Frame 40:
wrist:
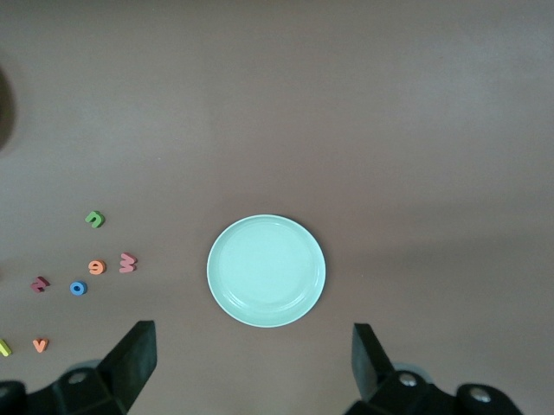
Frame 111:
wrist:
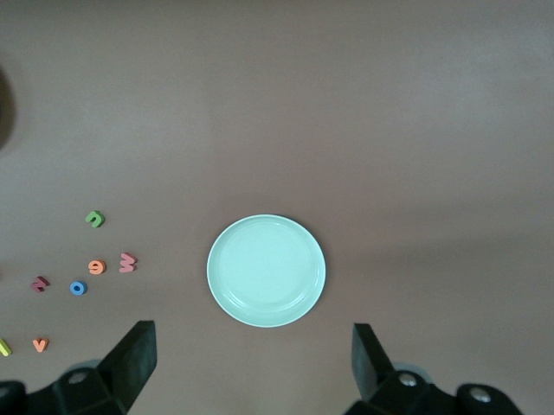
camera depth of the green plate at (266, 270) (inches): 22.7
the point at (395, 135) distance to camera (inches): 21.2
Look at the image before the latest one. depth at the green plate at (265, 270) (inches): 22.7
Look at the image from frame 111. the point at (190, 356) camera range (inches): 24.1
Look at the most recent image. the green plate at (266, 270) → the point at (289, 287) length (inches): 2.0
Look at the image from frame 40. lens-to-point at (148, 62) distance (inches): 20.9
